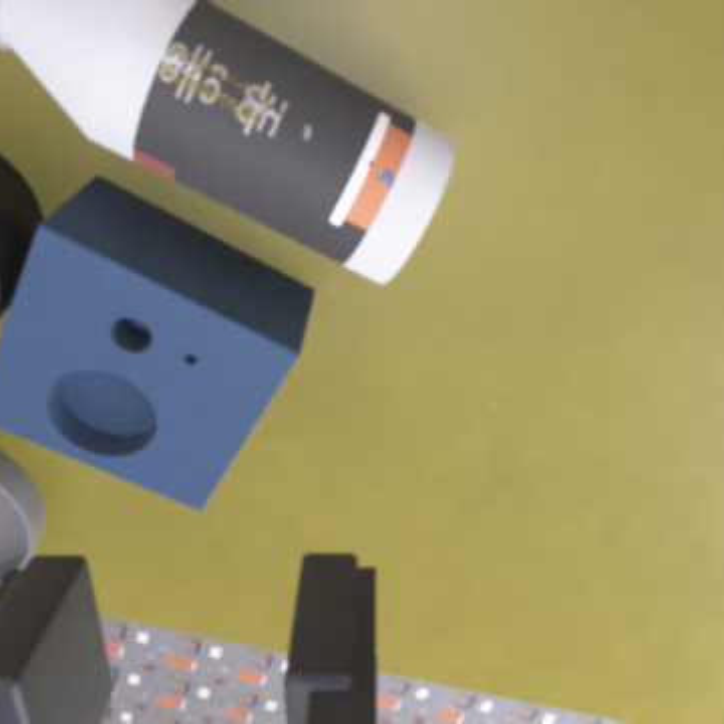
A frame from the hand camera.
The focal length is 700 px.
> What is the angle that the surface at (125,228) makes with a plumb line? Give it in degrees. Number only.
0
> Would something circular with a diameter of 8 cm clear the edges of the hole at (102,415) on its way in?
No
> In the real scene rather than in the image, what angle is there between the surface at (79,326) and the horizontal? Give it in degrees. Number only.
0
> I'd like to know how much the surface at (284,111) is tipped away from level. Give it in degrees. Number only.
35
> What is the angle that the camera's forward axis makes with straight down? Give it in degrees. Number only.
33
